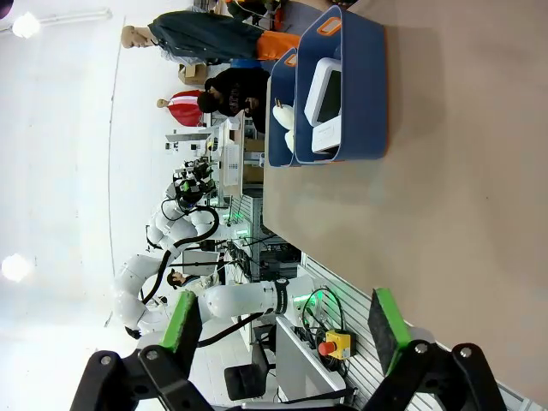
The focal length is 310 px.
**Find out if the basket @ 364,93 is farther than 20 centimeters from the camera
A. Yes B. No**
A. Yes

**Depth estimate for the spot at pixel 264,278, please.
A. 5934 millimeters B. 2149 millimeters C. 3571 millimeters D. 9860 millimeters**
B. 2149 millimeters

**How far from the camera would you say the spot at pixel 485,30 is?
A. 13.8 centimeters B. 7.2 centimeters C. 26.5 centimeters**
C. 26.5 centimeters

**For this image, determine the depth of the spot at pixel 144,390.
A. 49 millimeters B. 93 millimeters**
B. 93 millimeters

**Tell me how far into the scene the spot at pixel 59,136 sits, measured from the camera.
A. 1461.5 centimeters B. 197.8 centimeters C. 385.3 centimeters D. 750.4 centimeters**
C. 385.3 centimeters

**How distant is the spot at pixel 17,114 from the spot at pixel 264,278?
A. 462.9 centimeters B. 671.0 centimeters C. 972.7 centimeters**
A. 462.9 centimeters

